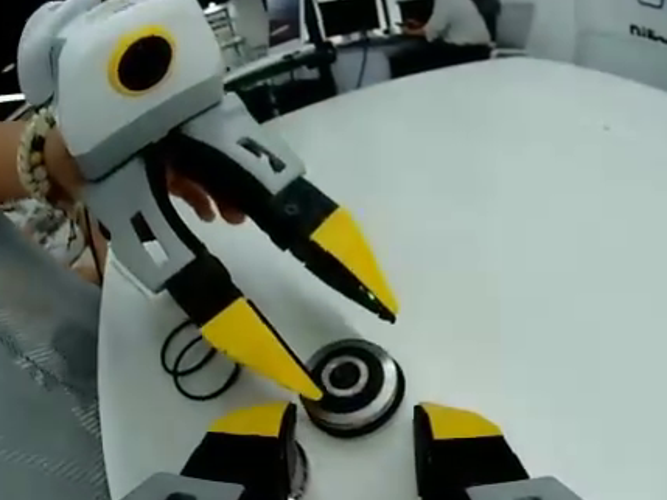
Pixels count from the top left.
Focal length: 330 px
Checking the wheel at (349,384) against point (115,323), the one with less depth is the wheel at (349,384).
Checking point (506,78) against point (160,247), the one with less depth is point (160,247).
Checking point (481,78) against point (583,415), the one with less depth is point (583,415).
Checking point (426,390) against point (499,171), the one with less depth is point (426,390).
